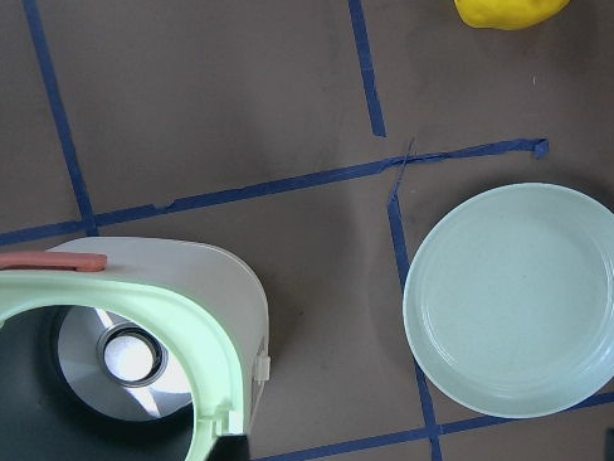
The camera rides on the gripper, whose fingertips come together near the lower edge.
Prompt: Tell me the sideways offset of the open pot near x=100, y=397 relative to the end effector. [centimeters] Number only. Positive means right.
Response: -23

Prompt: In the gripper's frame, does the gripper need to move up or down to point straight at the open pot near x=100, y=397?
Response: down

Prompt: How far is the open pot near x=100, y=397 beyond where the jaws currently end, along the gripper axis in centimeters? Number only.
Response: 28

